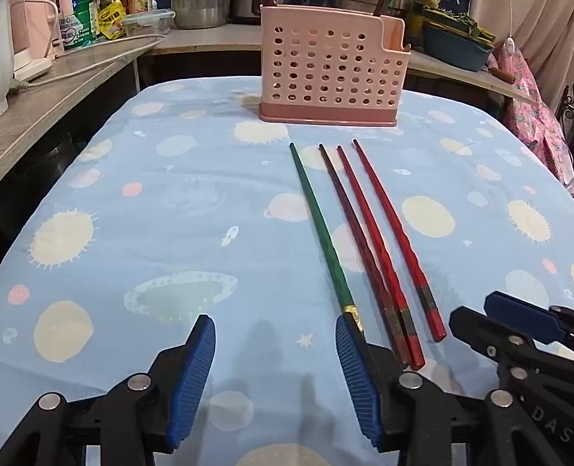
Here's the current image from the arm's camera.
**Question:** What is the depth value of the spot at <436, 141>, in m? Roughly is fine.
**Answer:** 0.38 m

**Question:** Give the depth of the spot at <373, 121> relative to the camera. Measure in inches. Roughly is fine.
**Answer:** 15 in

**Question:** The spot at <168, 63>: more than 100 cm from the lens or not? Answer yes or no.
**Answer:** no

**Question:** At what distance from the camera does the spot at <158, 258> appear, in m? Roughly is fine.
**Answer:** 0.21 m

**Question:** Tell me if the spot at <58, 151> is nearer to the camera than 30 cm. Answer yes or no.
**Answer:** no

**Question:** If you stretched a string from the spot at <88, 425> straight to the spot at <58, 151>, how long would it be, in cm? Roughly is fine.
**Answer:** 56 cm

